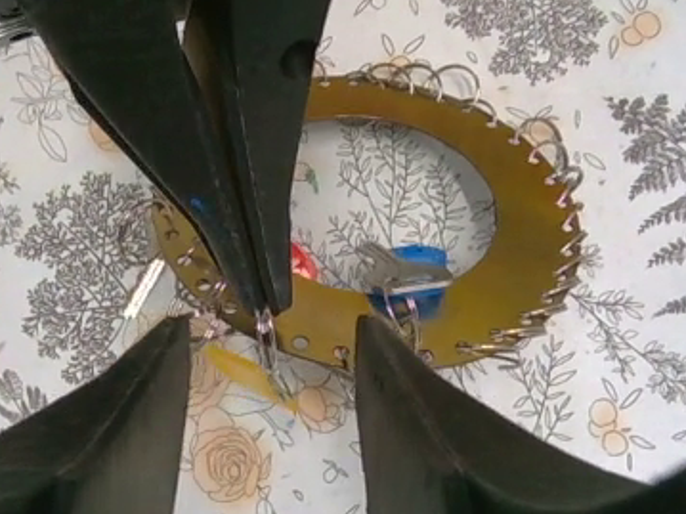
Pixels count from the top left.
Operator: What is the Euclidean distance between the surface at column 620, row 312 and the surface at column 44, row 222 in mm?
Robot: about 225 millimetres
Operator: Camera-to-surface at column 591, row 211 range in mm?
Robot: about 284 millimetres
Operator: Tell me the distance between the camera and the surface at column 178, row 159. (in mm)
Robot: about 148 millimetres
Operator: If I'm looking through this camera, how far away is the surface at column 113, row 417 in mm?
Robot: about 90 millimetres
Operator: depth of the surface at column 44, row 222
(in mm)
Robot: about 301 millimetres
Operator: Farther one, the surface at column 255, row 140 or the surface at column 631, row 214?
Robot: the surface at column 631, row 214
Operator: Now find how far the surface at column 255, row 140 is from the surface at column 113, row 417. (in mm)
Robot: about 76 millimetres
